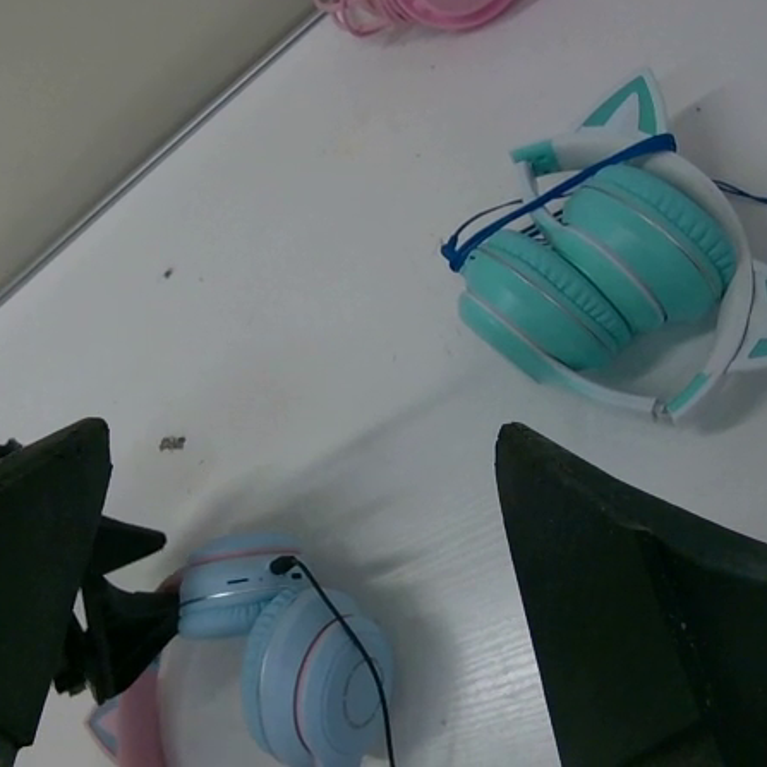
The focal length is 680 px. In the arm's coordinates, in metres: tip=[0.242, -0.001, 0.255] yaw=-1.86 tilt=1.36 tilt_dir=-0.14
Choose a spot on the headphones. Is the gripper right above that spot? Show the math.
Headphones: pixel (294, 664)
Spot straight below the gripper: (611, 560)
Offset right in the picture: about -0.137 m
Offset up in the picture: about -0.046 m
Picture right, in the arm's axes = (cos(yaw), sin(yaw)) = (cos(-1.86), sin(-1.86)) = (-0.285, -0.958)
Picture up, in the arm's axes = (-sin(yaw), cos(yaw)) = (0.958, -0.285)
Move = offset right * picture right + offset up * picture up = -0.137 * (-0.285, -0.958) + (-0.046) * (0.958, -0.285) = (-0.005, 0.144) m
New position = tip + move = (0.242, -0.001) + (-0.005, 0.144) = (0.237, 0.143) m
Length of the move = sqrt((-0.005)^2 + 0.144^2) = 0.144 m
Lined up (within 0.02 m)? 0.144 >= 0.02, so no
